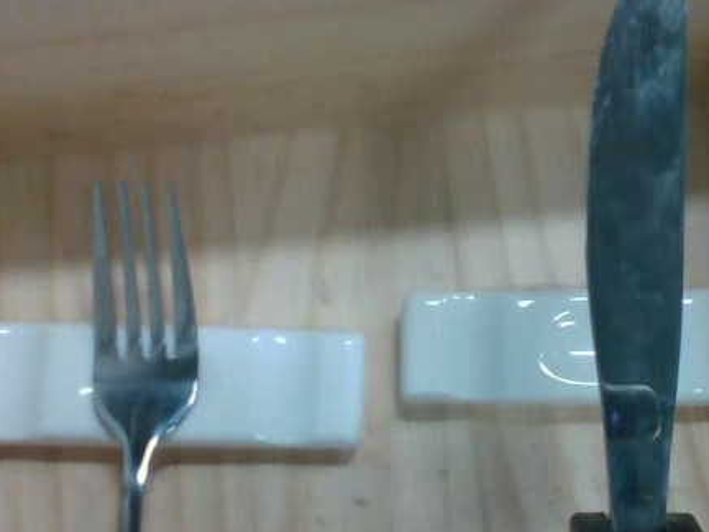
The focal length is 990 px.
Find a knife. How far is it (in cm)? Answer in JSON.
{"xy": [634, 276], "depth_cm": 16.7}
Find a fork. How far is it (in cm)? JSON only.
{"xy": [143, 393], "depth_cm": 27.9}
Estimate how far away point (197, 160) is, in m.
0.31
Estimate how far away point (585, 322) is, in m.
0.29
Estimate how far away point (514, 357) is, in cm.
29.1
